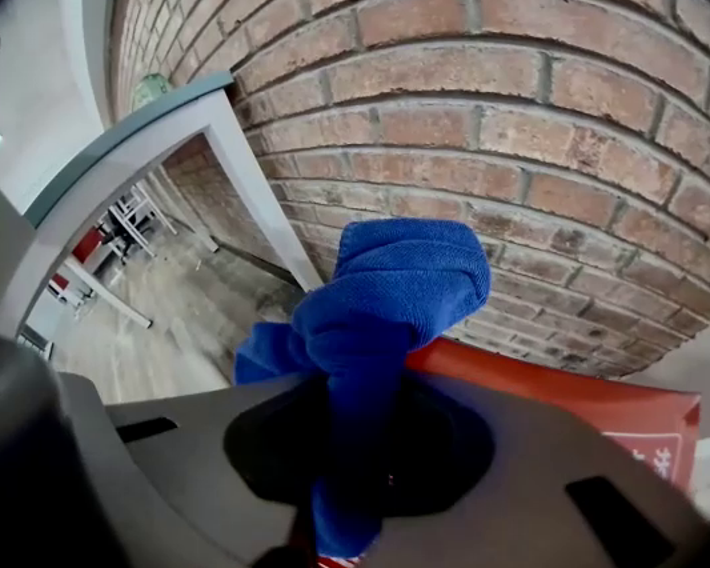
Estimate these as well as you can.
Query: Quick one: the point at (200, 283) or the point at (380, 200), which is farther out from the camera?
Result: the point at (200, 283)
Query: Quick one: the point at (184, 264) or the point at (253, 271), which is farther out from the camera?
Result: the point at (184, 264)
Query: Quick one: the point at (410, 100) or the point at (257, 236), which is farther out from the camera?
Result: the point at (257, 236)
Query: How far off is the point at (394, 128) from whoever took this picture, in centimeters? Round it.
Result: Approximately 20 cm.
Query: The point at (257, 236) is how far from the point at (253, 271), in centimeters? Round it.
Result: Around 39 cm, point to point.
